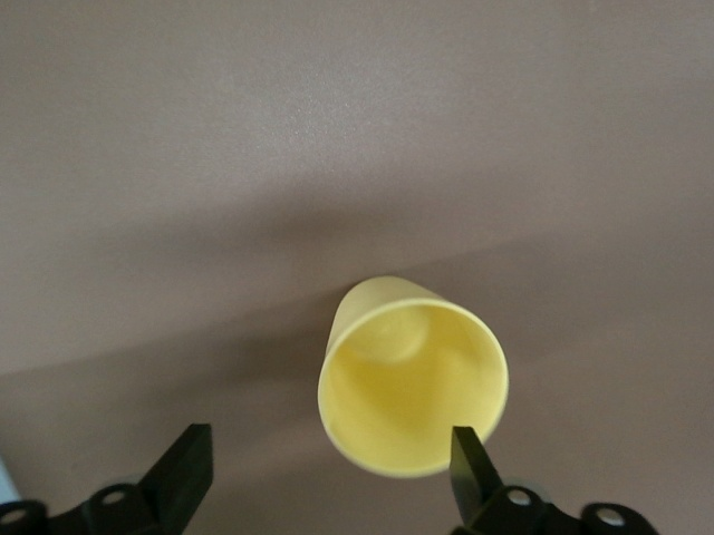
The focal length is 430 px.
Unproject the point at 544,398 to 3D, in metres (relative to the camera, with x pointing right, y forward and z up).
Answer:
(0.115, 0.269, -0.079)

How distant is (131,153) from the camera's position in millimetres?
212

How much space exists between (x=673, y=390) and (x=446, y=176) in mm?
208

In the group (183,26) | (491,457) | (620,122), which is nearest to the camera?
(183,26)

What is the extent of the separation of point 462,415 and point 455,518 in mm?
133

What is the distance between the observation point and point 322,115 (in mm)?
217

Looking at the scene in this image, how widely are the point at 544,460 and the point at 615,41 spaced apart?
0.250 m

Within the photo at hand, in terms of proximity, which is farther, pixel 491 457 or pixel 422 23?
pixel 491 457

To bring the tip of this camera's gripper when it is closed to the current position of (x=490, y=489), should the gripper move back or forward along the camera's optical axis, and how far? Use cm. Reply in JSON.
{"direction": "back", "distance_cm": 5.1}

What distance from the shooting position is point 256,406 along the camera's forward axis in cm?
25.0

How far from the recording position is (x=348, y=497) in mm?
271

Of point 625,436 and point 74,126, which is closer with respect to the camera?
point 74,126

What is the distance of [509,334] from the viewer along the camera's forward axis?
256mm

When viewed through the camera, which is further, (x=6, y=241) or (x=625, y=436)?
(x=625, y=436)

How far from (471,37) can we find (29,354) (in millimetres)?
285

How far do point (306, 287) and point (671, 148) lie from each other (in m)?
0.218

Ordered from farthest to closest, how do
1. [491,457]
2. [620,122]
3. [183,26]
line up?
[491,457] > [620,122] > [183,26]

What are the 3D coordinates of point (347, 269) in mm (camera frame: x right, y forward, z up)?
(-7, 237, 2)

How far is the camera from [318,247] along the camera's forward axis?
232mm

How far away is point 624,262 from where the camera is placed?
0.253 meters

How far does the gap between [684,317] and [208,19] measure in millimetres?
317

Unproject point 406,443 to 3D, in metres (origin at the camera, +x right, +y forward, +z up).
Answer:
(0.021, 0.195, -0.077)

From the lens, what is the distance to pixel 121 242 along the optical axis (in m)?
0.221

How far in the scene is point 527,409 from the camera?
269mm

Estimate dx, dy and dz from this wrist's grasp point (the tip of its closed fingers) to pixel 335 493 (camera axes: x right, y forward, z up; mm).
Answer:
(-5, 105, -76)

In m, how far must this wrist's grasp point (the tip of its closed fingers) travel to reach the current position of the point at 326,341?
0.085

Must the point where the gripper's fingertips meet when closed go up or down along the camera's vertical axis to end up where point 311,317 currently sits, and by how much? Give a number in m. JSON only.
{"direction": "up", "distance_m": 0.037}
